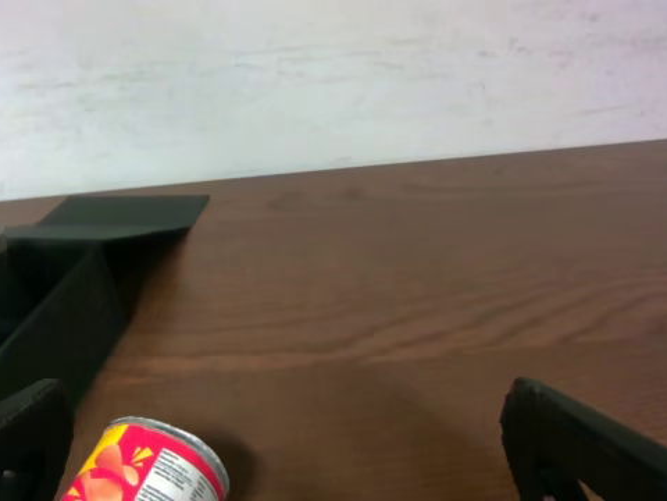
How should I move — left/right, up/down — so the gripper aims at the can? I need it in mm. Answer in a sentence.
The sideways and vertical offset from the gripper's axis to the can is 55 millimetres to the left and 90 millimetres down.
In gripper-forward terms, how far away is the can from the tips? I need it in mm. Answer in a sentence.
Counting only the direction the gripper points, the can is ahead of the jaw tips by 63 millimetres.
